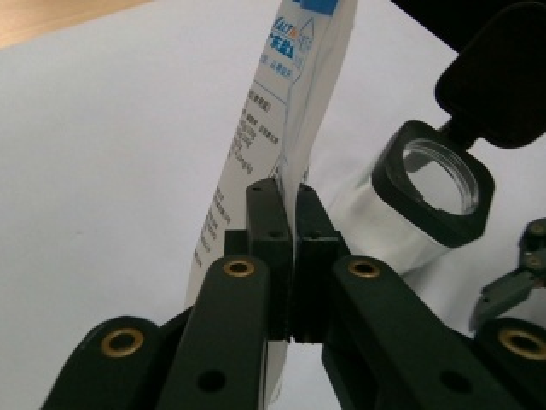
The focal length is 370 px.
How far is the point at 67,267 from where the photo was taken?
20.8 centimetres

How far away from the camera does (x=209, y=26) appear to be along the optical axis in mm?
364

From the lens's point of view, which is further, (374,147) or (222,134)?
(374,147)

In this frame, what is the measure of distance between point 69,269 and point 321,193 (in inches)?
7.62

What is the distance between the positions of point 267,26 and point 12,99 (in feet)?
0.855

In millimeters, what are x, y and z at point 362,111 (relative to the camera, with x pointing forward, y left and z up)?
(383, -89, 94)

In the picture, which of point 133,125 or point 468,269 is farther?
point 468,269

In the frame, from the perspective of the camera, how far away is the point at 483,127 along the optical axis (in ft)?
0.864

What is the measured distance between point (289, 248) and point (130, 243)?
0.573 ft

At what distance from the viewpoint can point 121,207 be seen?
239 mm

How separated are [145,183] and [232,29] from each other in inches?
8.20

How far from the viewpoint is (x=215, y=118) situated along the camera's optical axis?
0.306 metres

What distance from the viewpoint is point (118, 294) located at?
0.694 feet

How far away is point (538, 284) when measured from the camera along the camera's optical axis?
227 millimetres

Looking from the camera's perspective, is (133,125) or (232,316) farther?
(133,125)

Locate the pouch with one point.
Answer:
(280, 110)

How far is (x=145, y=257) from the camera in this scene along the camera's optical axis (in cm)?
22.9

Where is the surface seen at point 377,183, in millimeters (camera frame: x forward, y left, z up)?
(230, -63, 13)
